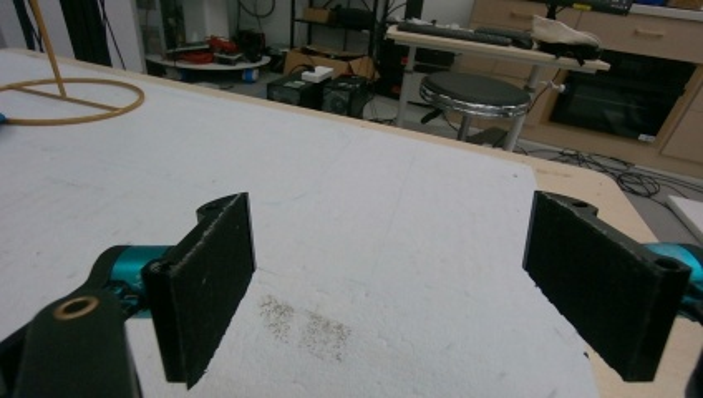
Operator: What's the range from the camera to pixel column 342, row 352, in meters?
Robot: 0.170 meters
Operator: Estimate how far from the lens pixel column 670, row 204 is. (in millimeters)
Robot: 1641 millimeters
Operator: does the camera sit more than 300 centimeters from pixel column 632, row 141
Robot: nope
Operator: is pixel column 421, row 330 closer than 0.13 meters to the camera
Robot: nope
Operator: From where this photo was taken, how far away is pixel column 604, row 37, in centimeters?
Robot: 188.7 centimeters
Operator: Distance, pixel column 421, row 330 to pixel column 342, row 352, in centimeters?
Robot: 4.4 centimeters
